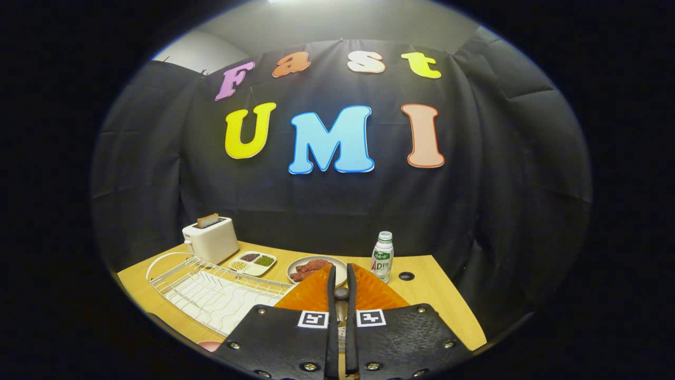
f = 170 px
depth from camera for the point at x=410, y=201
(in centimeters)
Roughly 61 cm.

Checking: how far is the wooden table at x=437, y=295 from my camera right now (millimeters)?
Looks like 357 mm.

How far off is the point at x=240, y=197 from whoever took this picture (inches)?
Roughly 28 in from the viewpoint.

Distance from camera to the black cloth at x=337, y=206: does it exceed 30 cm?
Yep

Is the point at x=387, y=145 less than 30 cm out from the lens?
Nope

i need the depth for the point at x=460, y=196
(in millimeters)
Approximately 592 mm.

